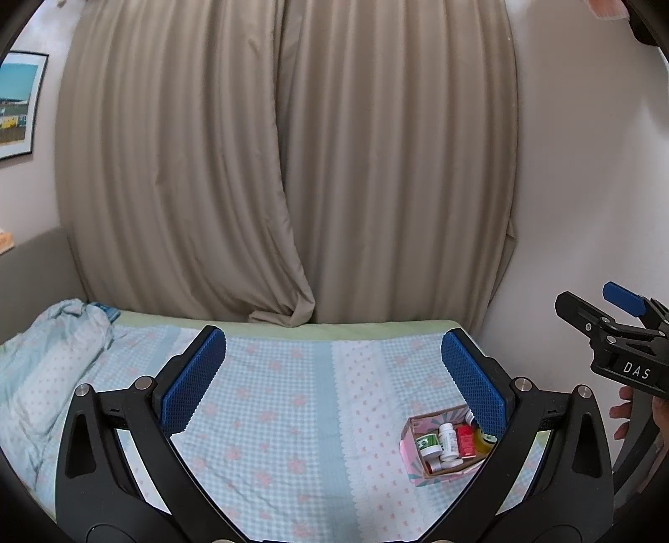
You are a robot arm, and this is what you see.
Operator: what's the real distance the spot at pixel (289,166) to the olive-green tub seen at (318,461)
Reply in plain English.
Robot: I can't see the olive-green tub here.
Operator: At what distance from the camera does the spot at pixel (213,67) appear? Reply in plain English.
Robot: 58.5 cm, roughly.
Operator: how far is it the bed seen at (292,417) to the spot at pixel (187,213)
Reply in plain English.
Robot: About 76.3 cm, straight-line.
